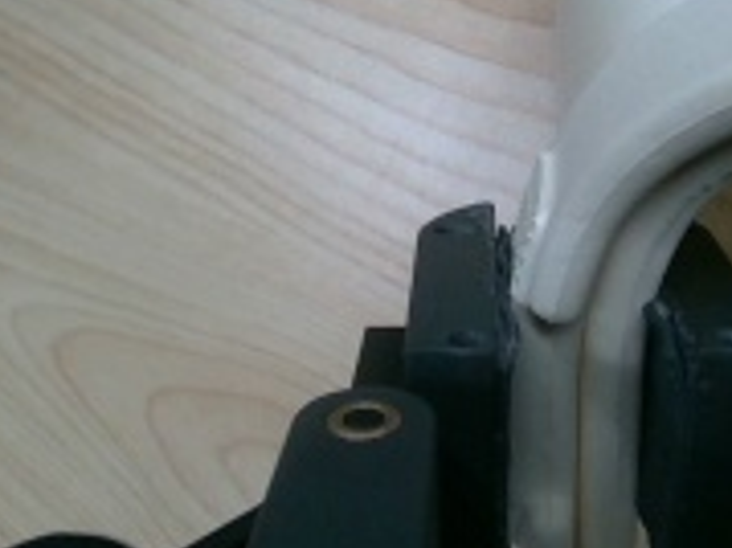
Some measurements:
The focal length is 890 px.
1. am i right that the point at column 226, row 255 is further from camera than the point at column 537, row 533
Return a boolean.
True
2. How far is the point at column 468, row 280 from me, looking through this camera?
8.9 centimeters
3. Under 10 centimeters from the camera, the point at column 349, row 394? Return a boolean.
True
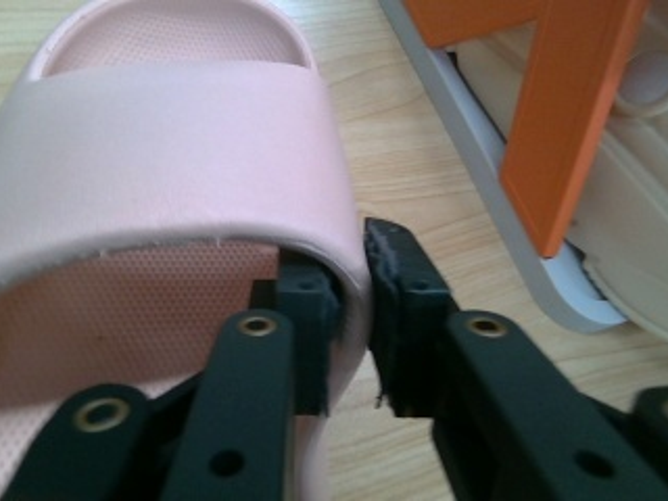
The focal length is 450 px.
4. am i right that the point at column 378, row 424 is further from camera than the point at column 493, row 53
Return a boolean.
False
5. How far is the point at column 476, row 199 from me, looking through this camera?
19.8 centimeters
6. Under 40 centimeters from the camera, the point at column 426, row 147? Return a boolean.
True
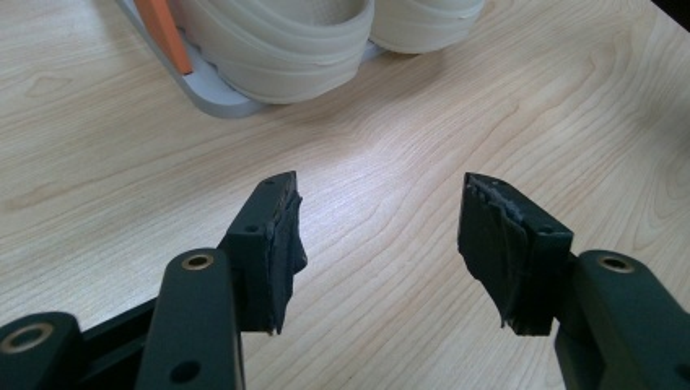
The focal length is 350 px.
7. am i right that the point at column 21, row 231 is further from camera than the point at column 388, row 160
Return a boolean.
False
8. How far is the point at column 12, row 166 from me, looking through this camera?
16.1 centimeters
9. Under 14 centimeters from the camera, the point at column 445, row 176? Return a boolean.
False
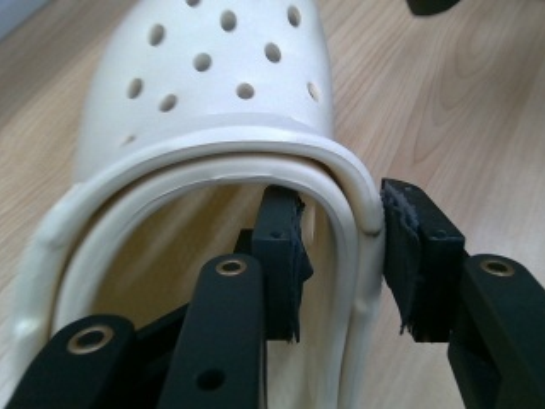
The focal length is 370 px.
10. am i right that the point at column 387, row 200 is further from camera than the point at column 149, row 264
Return a boolean.
False
11. How far is the point at column 247, row 215 from me, looking through this camera?
18.2 centimeters
12. Under 10 centimeters from the camera, the point at column 46, row 167? Return a boolean.
False
